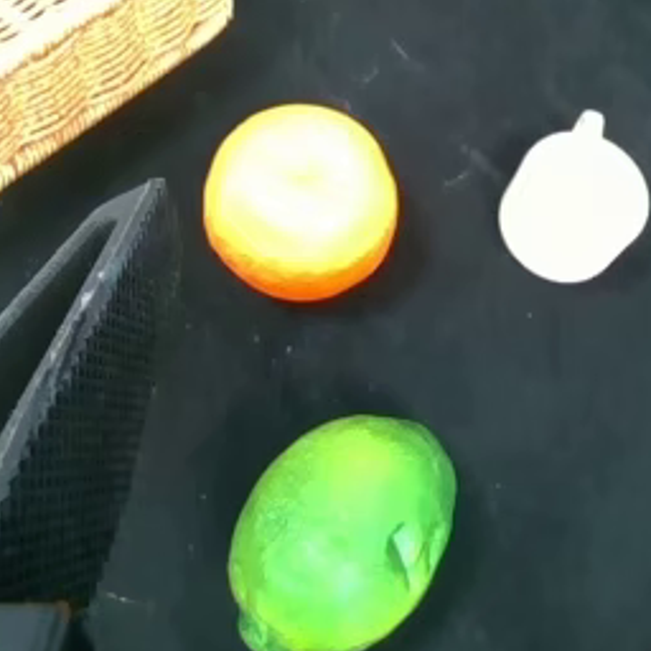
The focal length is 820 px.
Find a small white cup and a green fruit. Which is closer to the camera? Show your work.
Small white cup: at (573, 212), depth ≈ 32.9 cm
Green fruit: at (342, 532), depth ≈ 24.0 cm
Depths: 24.0 < 32.9
Answer: green fruit
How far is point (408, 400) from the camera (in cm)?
31.7
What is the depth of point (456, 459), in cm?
31.0
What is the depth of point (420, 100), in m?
0.385
